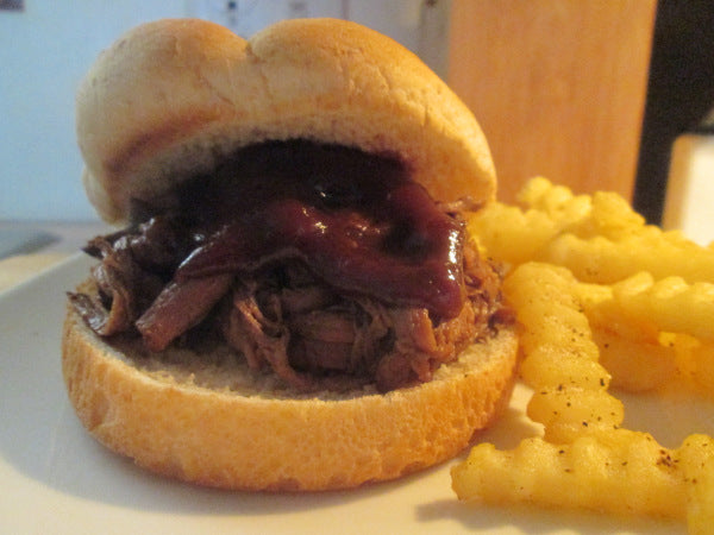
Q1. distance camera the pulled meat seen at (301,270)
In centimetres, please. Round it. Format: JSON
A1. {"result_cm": 22}

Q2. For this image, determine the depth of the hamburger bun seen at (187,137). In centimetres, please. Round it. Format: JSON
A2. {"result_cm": 22}

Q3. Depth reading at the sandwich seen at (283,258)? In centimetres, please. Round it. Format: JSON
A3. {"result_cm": 22}

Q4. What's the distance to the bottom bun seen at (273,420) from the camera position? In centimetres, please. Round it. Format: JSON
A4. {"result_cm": 20}

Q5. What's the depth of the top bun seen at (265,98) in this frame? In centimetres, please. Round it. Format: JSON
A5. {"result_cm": 21}

